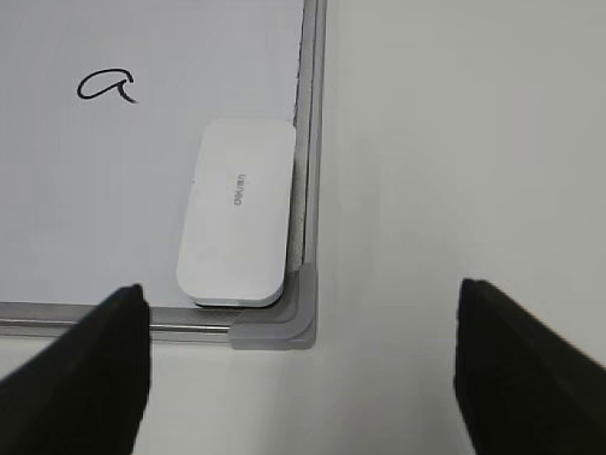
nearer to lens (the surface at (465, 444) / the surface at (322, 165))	surface at (465, 444)
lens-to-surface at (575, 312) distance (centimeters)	36.4
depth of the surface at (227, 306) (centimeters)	34.9
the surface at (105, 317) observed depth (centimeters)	10.2
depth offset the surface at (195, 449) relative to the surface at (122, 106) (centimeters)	-13.0
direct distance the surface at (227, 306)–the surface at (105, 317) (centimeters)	24.9
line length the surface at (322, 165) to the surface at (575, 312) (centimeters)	19.1
